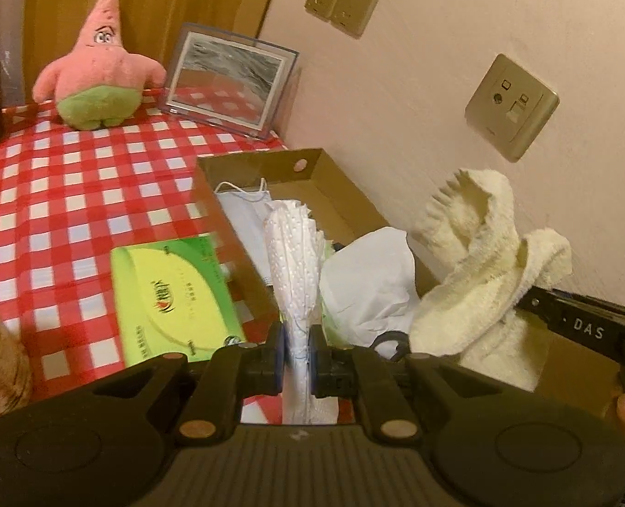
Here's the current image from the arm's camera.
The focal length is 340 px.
Compute the norm of the vector from the spot at pixel <125, 309> to the cardboard box at <345, 196>.

about 36.6 cm

What's the depth to the table at <55, 196>?

about 36.6 cm

Need depth of the wall at <492, 25> from the camera.

about 28.1 cm

Depth check: which is nearer the camera, the white paper towel at <293, 251> or the spot at pixel <105, 405>?

the spot at pixel <105, 405>

What's the range from the camera to the spot at pixel <184, 259>?

about 28.9 cm

Report the point-to-point distance between the spot at pixel <231, 263> and the wall at <492, 25>.

about 40.9 cm

